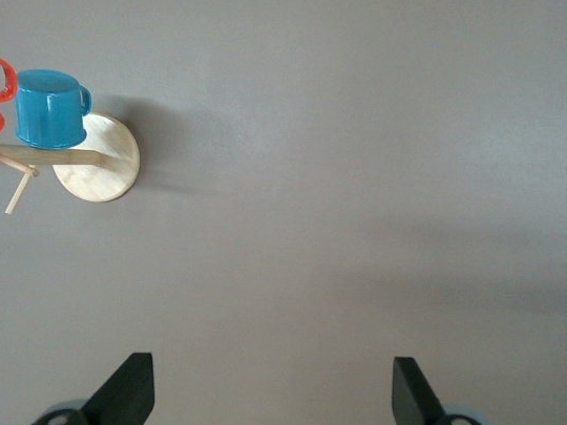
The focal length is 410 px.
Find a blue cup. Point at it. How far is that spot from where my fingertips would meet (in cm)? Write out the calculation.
Where the fingertips would meet: at (273, 379), depth ≈ 16.4 cm
Blue cup: at (51, 101), depth ≈ 44.8 cm
Ahead = object depth - fingertip depth = 44.8 - 16.4 = 28.4 cm
Right of the fingertips ≈ -26.4 cm
Down from the fingertips ≈ -20.1 cm
Total distance = √(ahead² + right² + down²) = √(28.4² + (-26.4)² + (-20.1)²) = 43.7 cm
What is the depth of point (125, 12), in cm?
58.4
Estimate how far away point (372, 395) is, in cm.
64.7
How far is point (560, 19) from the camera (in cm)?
56.1
